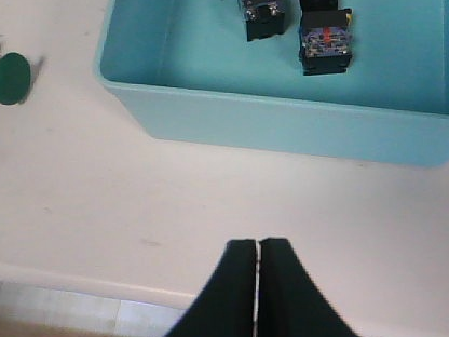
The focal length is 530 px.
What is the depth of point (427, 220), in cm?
36.5
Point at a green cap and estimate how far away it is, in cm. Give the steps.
Pixel: (11, 76)
Edges: (10, 53), (10, 104)
Apparent span = 104 - 53 = 51 px
True span: about 3.6 cm
Depth = focal length * true span / apparent span = 530 * 3.6 / 51 = 37.4 cm
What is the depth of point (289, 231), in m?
0.36
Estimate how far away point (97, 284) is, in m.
0.35
